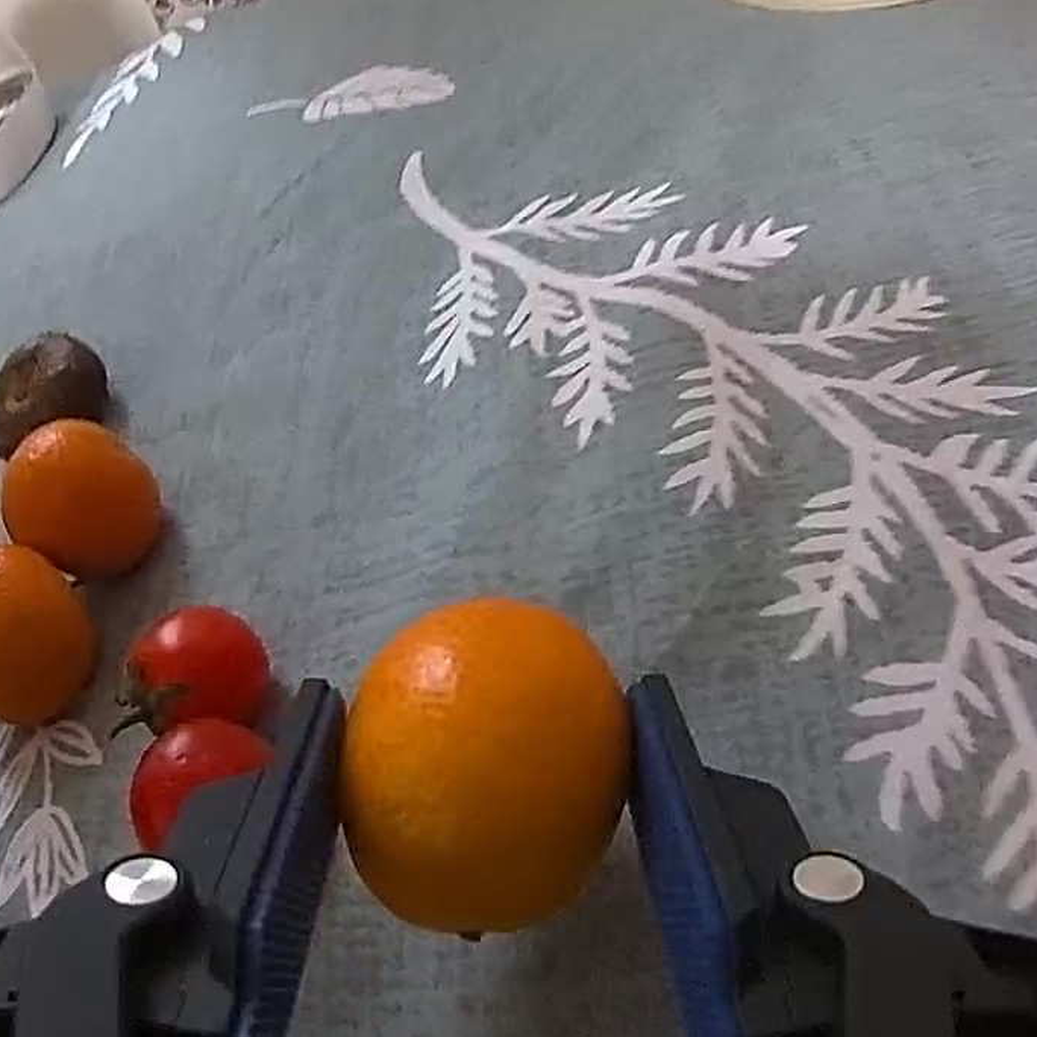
With one ping from a sonar on the camera, would it pick up the echo off the orange at (488,720) after the one off the dark brown fruit at (50,378)? -> no
If the robot pushed the orange at (488,720) sideways toward the dark brown fruit at (50,378), would it push to the right or left, as seen by the camera? -> left
Suppose I flip the picture like a mirror. Where does the dark brown fruit at (50,378) land relative to the orange at (488,720): right or left? -> right
Assuming they are the same real size, which would fill more of this camera's frame, the dark brown fruit at (50,378) or the orange at (488,720)? -> the orange
